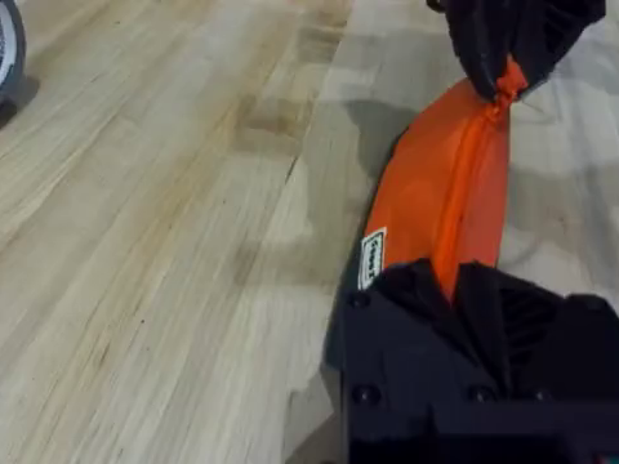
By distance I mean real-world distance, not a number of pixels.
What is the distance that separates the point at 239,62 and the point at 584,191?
0.313m

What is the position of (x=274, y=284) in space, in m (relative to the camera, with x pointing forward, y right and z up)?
(0.283, -0.021, -0.031)

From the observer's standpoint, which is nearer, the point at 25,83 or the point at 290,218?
the point at 290,218

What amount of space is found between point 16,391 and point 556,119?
464 millimetres

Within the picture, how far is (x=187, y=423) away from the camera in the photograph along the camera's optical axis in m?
0.229

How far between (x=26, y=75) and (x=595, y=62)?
561 millimetres

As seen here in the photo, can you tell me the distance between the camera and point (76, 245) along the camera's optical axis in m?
0.283

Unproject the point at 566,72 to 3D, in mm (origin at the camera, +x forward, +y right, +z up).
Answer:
(492, 276, 171)

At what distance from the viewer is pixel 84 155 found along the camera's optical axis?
1.073 feet

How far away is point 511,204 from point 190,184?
0.237 metres

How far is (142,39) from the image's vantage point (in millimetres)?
420

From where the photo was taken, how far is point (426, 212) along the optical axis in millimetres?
219

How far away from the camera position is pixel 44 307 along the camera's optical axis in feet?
0.841

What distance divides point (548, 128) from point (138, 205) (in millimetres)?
359

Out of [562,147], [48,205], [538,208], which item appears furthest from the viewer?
[562,147]

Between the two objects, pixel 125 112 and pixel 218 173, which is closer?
pixel 218 173

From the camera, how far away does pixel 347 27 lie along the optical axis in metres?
0.482

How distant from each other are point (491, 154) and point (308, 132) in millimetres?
174

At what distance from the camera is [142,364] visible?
24.4cm

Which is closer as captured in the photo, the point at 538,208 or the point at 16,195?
the point at 16,195

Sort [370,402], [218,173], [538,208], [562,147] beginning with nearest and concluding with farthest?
[370,402]
[218,173]
[538,208]
[562,147]

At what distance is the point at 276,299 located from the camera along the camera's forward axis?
277 millimetres

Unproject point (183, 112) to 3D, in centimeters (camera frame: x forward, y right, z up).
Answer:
(36.8, -9.6, 9.2)
